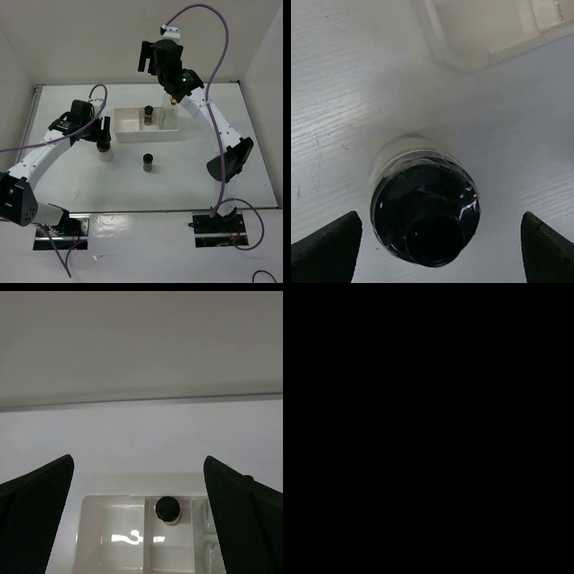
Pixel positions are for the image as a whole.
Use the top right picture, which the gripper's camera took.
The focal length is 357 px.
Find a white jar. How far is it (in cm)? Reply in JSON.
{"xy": [426, 213], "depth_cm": 15.6}
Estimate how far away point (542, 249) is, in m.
0.106
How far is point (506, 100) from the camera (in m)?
0.288
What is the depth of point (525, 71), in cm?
28.6
